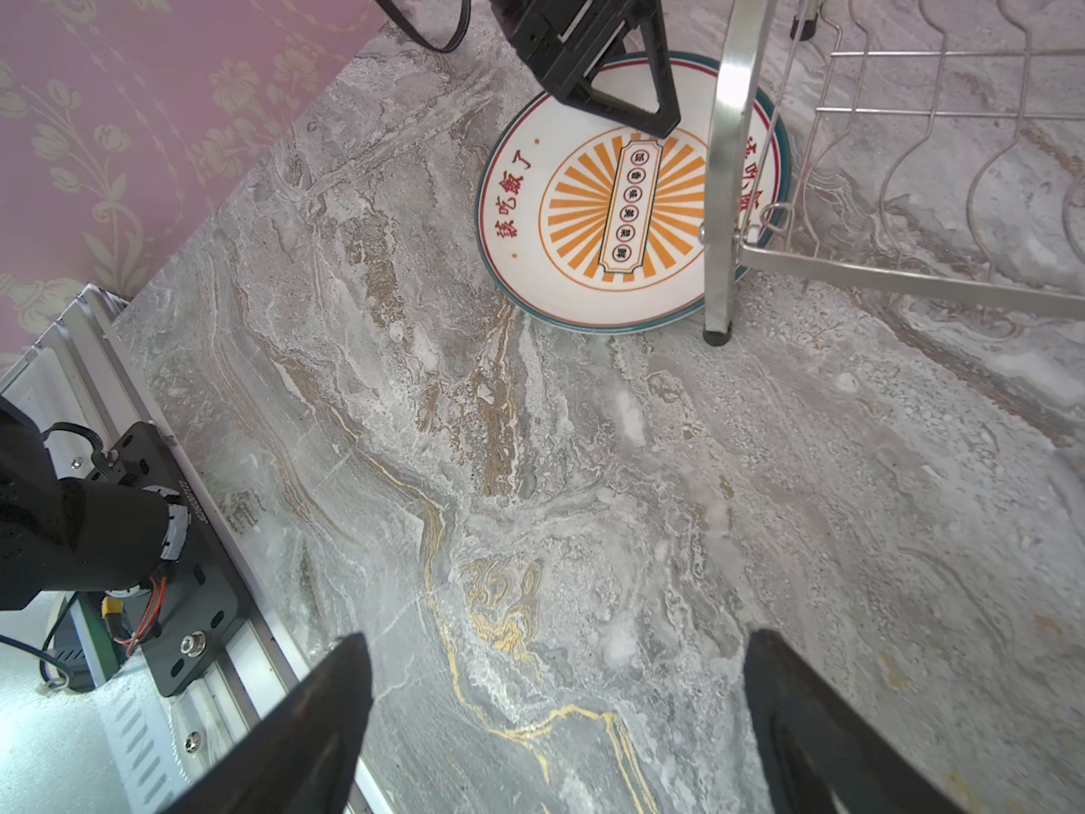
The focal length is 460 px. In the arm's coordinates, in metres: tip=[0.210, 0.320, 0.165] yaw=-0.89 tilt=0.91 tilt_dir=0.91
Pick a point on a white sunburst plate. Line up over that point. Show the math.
White sunburst plate: pixel (590, 210)
Where the gripper would land: (637, 633)
Error right in the image ≈ -0.016 m
Error up in the image ≈ 0.249 m
Image right, in the arm's axes = (cos(yaw), sin(yaw)) = (cos(-0.89), sin(-0.89)) = (0.629, -0.777)
Image up, in the arm's axes = (-sin(yaw), cos(yaw)) = (0.777, 0.629)
Move = error right × image right + error up × image up = -0.016 × (0.629, -0.777) + 0.249 × (0.777, 0.629) = (0.183, 0.169) m
Goal = tip + move = (0.210, 0.320) + (0.183, 0.169) = (0.393, 0.489) m
Distance to move = √(0.183² + 0.169²) = 0.249 m
Lined up before the move (within 0.02 m)? 0.249 ≥ 0.02, so no
